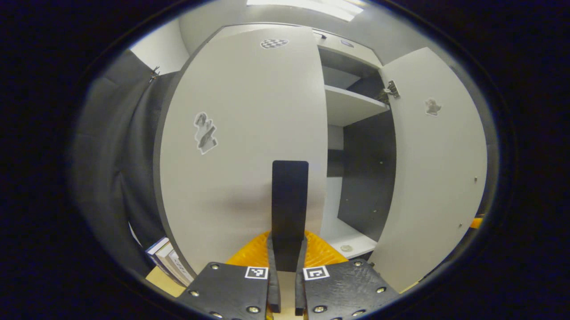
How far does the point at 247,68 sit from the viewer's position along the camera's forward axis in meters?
0.145

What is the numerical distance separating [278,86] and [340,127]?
42.8cm

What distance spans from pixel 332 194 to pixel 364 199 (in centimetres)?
13.5

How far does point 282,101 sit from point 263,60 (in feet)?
0.281

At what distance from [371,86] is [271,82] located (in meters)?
0.393

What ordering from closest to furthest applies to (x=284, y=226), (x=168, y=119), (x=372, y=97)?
(x=284, y=226), (x=168, y=119), (x=372, y=97)

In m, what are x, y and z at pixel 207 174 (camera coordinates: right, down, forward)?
(-0.084, 0.014, 0.139)

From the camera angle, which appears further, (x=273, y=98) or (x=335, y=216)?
(x=335, y=216)

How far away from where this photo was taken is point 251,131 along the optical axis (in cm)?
14.5

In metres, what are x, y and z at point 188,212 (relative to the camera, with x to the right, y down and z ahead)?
(-0.116, 0.068, 0.134)

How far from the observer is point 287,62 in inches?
6.01

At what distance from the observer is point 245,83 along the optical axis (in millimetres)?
145

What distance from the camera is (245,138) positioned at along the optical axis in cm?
14.4

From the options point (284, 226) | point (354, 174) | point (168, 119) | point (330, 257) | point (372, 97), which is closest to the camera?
point (330, 257)

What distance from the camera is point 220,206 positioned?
139 mm

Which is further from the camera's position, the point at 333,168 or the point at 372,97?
the point at 333,168

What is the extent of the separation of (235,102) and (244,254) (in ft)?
0.554

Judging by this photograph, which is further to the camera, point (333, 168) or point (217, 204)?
point (333, 168)

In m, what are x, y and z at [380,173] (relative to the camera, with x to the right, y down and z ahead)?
(0.275, 0.035, 0.338)

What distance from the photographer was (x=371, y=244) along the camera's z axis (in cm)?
30.3

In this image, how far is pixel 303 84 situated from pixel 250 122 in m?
0.087

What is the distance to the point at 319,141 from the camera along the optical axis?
152 millimetres

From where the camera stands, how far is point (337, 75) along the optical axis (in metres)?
0.380
